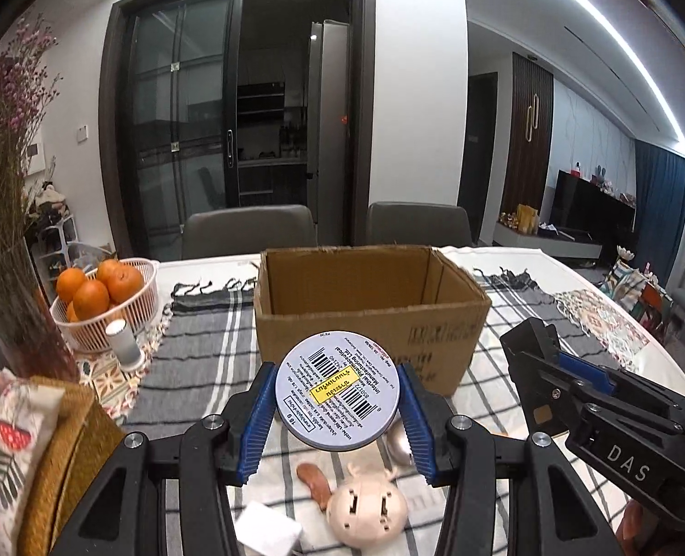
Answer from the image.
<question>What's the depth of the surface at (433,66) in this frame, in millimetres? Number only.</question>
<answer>1225</answer>
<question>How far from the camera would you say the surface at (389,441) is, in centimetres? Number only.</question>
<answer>25.7</answer>
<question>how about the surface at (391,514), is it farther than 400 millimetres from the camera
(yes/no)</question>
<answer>no</answer>
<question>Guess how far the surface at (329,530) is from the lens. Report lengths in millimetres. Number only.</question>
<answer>178</answer>
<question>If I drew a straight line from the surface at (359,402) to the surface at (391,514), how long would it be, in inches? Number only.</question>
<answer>6.7</answer>
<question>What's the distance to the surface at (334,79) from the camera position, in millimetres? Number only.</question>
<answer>1389</answer>
